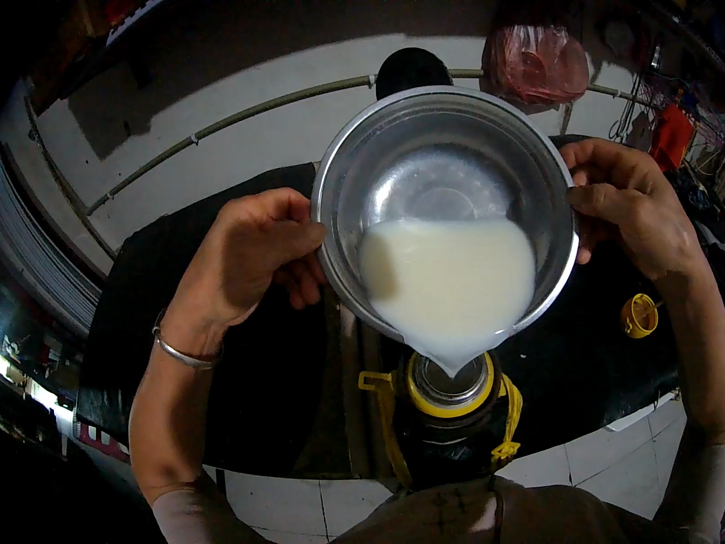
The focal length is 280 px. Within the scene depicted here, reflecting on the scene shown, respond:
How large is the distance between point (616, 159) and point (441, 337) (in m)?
0.171

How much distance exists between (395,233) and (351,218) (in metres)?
0.037

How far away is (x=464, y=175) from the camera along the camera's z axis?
219mm

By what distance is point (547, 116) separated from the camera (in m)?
0.676

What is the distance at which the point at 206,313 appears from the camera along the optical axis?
144mm

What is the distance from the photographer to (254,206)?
0.165 metres

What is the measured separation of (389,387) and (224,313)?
156mm

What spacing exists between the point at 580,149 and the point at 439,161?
0.121 meters

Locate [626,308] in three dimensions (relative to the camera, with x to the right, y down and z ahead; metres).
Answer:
(0.397, 0.050, 0.278)

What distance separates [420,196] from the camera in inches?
8.95

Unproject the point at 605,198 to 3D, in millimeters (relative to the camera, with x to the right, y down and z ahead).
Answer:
(142, -47, 115)

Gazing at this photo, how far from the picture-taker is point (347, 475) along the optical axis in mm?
297

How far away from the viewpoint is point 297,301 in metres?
0.188

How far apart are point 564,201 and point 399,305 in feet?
0.461

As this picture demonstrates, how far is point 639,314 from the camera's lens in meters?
0.267

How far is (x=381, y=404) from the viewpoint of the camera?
230 millimetres

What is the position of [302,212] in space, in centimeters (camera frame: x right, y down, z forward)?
(-4.2, -4.2, 18.8)
